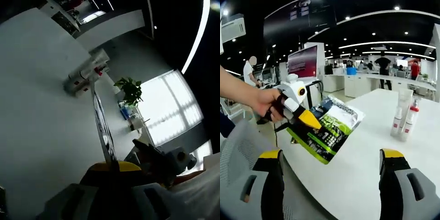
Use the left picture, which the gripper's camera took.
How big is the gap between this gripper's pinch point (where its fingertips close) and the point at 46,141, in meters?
0.144

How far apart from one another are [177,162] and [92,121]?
34.1 cm

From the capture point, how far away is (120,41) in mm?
2894

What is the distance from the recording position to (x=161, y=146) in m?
2.187

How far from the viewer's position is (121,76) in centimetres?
275.7

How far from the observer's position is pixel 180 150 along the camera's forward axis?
0.195 metres

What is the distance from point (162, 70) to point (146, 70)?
532mm

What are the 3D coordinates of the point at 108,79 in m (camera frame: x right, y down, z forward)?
(-0.020, -0.483, 1.461)

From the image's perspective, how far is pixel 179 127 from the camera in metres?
2.117

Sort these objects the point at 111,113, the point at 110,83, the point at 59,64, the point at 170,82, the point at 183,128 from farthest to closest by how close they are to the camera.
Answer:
1. the point at 170,82
2. the point at 183,128
3. the point at 110,83
4. the point at 111,113
5. the point at 59,64

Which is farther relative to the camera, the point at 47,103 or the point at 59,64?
the point at 59,64

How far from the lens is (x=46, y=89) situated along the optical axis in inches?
8.98

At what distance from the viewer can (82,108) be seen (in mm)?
369

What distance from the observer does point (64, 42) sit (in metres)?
0.500

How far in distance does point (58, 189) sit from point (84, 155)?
5.22 inches

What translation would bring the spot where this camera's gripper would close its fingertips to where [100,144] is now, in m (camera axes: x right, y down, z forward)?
(-0.039, 0.074, 0.240)

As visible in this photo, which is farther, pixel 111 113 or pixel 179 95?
pixel 179 95

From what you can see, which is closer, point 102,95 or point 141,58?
point 102,95

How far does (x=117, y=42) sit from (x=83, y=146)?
372.7cm

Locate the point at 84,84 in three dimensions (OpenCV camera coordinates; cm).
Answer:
(-9.4, -9.1, 33.6)

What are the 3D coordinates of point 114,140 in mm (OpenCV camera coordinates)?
(26, 167, 504)

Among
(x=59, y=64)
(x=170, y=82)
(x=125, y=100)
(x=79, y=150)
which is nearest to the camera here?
(x=79, y=150)

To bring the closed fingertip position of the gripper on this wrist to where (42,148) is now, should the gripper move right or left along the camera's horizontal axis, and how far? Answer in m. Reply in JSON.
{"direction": "left", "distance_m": 0.137}

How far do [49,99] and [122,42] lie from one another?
361.6 cm

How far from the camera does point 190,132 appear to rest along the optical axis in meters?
1.953

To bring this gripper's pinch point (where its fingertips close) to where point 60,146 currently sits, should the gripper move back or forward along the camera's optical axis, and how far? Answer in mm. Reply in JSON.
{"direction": "forward", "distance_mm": 72}

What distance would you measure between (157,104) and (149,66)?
1183mm
